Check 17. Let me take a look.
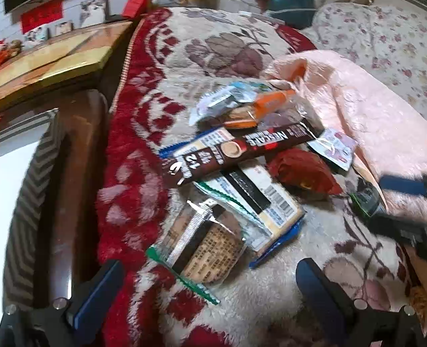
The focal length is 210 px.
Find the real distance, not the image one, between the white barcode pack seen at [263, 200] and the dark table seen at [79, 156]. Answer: roughly 0.186 m
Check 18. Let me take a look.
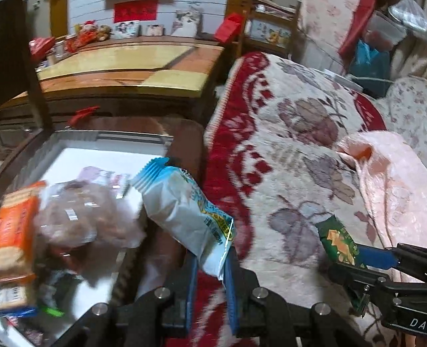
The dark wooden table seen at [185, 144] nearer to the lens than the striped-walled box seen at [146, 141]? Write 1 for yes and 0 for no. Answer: 0
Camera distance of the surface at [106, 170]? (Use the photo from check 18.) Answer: 0.248 m or so.
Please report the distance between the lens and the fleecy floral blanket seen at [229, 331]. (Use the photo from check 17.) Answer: I'd estimate 0.109 m.
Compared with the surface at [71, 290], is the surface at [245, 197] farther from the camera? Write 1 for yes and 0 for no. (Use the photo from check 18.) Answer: 1
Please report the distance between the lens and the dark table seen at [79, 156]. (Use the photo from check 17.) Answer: Its depth is about 0.183 m.
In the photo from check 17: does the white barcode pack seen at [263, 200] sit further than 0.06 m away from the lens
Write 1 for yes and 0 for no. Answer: 1
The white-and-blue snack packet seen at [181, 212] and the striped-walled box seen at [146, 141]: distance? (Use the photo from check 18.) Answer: It comes to 0.219 m.
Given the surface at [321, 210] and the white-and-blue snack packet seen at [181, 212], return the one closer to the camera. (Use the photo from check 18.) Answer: The white-and-blue snack packet seen at [181, 212] is closer.
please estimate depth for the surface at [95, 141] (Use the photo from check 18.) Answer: Close to 0.291 m.
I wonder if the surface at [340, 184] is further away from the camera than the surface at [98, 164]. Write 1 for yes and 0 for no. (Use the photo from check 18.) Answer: 1
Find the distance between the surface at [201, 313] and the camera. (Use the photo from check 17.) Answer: Looks like 0.117 m.
